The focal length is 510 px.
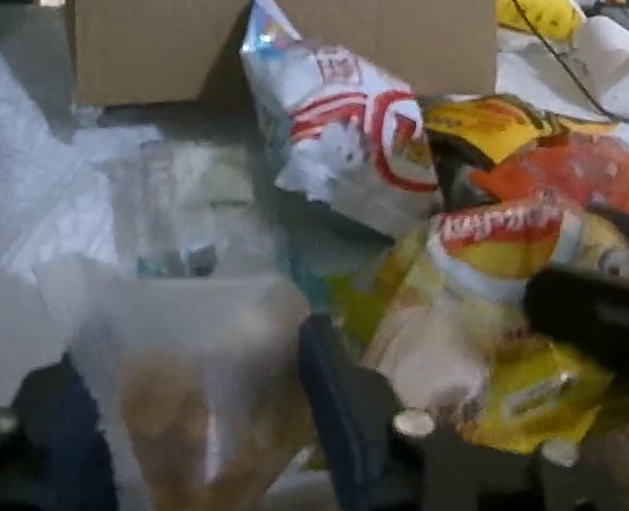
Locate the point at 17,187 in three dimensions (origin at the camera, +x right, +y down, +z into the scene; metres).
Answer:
(-0.130, -0.029, 0.194)

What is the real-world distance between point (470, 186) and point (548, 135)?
0.188 feet

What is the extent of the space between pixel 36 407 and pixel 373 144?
0.418 ft

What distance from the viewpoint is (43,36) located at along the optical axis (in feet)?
0.938

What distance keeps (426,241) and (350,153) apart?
0.038m

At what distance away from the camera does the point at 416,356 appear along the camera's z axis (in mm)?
125

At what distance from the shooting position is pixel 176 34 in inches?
7.79

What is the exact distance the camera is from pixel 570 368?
0.116 m

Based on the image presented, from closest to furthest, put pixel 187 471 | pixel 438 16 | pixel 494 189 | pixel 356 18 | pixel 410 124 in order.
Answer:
1. pixel 187 471
2. pixel 410 124
3. pixel 494 189
4. pixel 356 18
5. pixel 438 16

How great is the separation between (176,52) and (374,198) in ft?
0.355

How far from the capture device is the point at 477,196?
0.217 meters

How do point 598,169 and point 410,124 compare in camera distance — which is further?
point 598,169

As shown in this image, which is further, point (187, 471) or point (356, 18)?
point (356, 18)

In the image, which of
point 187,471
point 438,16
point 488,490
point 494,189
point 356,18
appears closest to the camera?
point 488,490

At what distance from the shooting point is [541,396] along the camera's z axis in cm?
11.8

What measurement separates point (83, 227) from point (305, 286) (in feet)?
0.306

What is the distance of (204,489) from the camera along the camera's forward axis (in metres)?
0.101

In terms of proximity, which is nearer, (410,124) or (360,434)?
(360,434)

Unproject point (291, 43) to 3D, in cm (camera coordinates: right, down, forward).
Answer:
(-0.7, -8.4, 18.9)

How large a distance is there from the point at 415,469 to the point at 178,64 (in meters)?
0.191

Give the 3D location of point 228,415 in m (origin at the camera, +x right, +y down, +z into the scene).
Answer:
(-0.017, 0.035, 0.104)

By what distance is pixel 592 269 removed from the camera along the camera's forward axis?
125mm

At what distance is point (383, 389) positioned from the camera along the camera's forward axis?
97 millimetres
